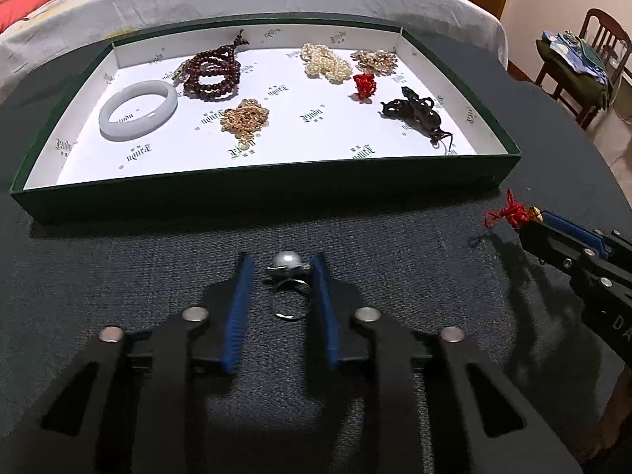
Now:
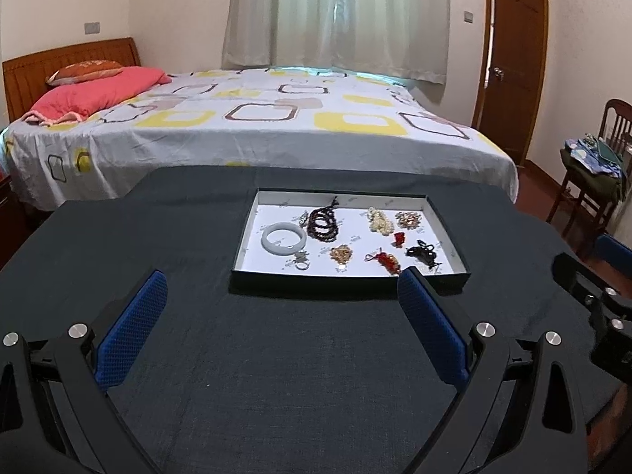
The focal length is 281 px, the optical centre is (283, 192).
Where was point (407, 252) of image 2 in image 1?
[383, 111]
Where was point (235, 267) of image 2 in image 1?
[29, 184]
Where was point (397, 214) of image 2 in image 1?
[353, 54]
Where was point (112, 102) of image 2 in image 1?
[7, 25]
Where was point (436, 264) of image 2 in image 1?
[444, 134]
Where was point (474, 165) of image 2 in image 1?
[453, 17]
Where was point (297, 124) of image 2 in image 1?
out of view
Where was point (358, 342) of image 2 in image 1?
[285, 352]
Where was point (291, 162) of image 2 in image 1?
[190, 14]
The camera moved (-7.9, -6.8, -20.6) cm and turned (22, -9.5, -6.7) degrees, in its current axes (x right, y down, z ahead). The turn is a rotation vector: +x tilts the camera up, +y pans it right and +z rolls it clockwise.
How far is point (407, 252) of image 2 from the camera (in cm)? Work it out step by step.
Same point in image 1: (383, 111)
Lens distortion: too large to triangulate
Estimated depth ≈ 39.7 cm
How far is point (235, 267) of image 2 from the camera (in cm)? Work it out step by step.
Same point in image 1: (29, 184)
Lens distortion: too large to triangulate
Estimated depth ≈ 34.7 cm
